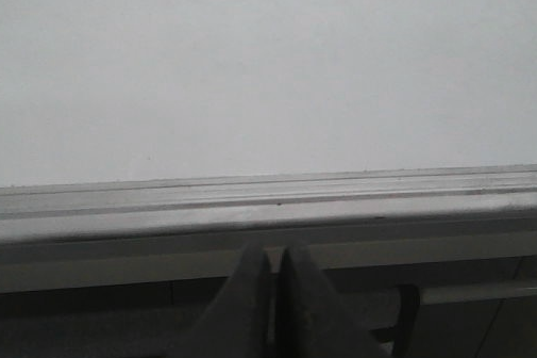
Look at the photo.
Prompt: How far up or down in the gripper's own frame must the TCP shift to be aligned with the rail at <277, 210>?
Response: 27 millimeters down

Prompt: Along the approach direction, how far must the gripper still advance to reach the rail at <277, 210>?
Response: 79 millimeters

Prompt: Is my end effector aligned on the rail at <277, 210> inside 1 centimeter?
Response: no

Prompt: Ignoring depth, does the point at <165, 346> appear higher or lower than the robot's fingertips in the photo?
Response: lower

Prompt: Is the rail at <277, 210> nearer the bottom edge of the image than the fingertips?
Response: no

